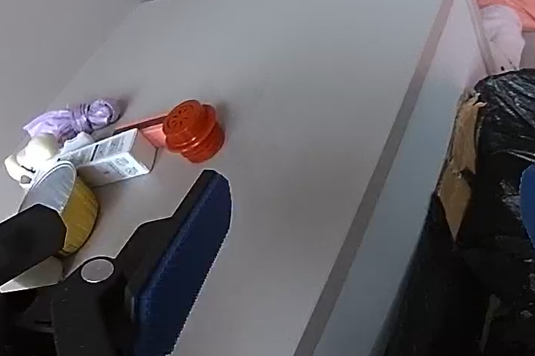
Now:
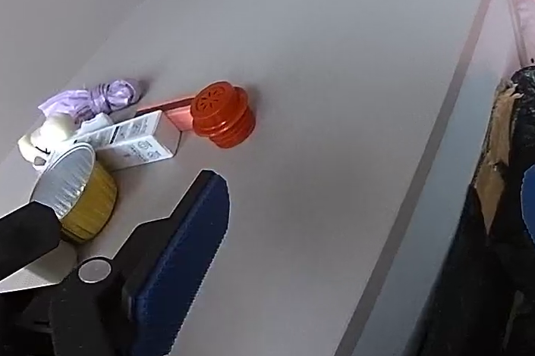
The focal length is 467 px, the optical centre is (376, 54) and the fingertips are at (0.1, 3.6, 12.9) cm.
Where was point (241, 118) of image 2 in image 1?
[210, 134]
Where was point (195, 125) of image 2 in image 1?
[168, 142]
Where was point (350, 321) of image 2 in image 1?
[307, 325]
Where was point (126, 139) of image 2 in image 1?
[105, 157]
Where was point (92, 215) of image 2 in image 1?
[75, 229]
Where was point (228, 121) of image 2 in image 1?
[198, 137]
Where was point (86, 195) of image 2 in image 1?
[69, 211]
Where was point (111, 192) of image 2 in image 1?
[93, 208]
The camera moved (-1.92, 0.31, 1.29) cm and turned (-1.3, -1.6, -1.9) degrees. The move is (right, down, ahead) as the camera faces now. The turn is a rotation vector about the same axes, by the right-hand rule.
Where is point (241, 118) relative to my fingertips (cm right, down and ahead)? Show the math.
In image 1: (210, 134)
Lens distortion: too large to triangulate
Depth ≈ 29.3 cm
Right of the camera ≈ -8.8 cm
Down from the camera ≈ 4.2 cm
From the fingertips = (right, down, depth) - fingertips = (-8.8, 4.2, 29.3) - (0.1, 3.6, 12.9) = (-8.9, 0.6, 16.4) cm
Between the fingers? no
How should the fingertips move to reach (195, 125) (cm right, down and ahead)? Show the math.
In image 1: (168, 142)
Lens distortion: too large to triangulate
Depth ≈ 29.1 cm
Right of the camera ≈ -12.0 cm
Down from the camera ≈ 4.7 cm
From the fingertips = (right, down, depth) - fingertips = (-12.0, 4.7, 29.1) - (0.1, 3.6, 12.9) = (-12.1, 1.1, 16.2) cm
Between the fingers? no
